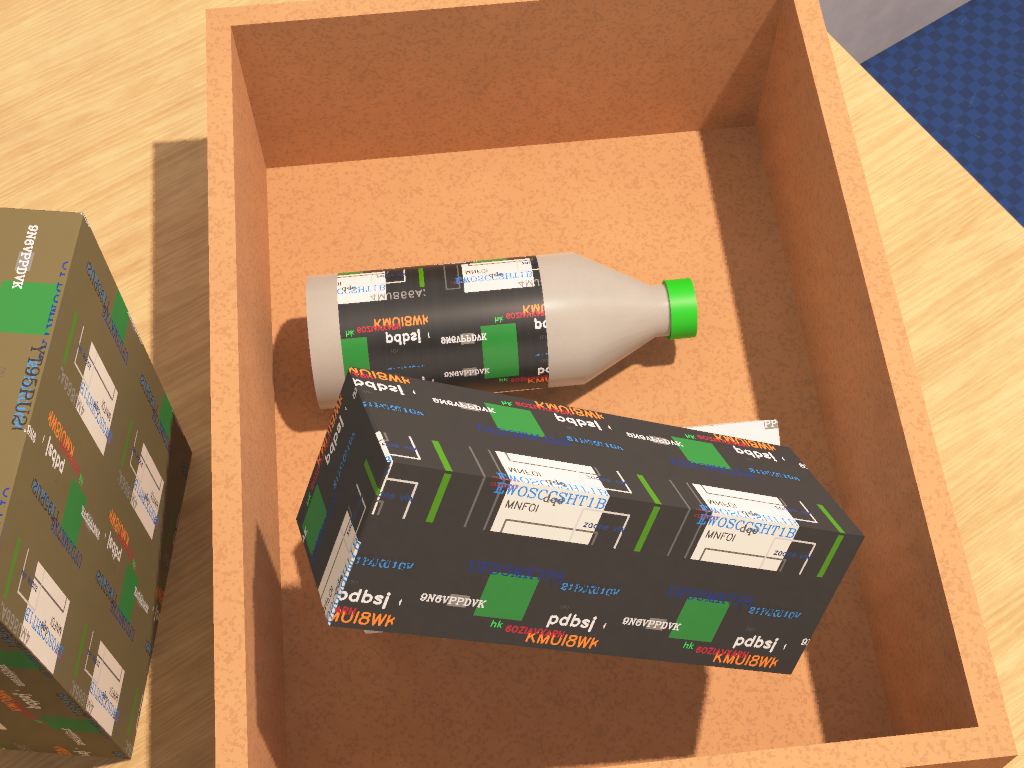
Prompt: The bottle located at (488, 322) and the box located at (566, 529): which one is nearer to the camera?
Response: The box

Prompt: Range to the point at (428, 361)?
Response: 71.2 cm

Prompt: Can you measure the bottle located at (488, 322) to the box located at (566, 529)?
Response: 20.6 cm

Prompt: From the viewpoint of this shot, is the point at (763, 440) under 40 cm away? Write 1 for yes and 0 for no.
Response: 0

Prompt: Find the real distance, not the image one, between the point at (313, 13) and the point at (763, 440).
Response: 30.3 cm

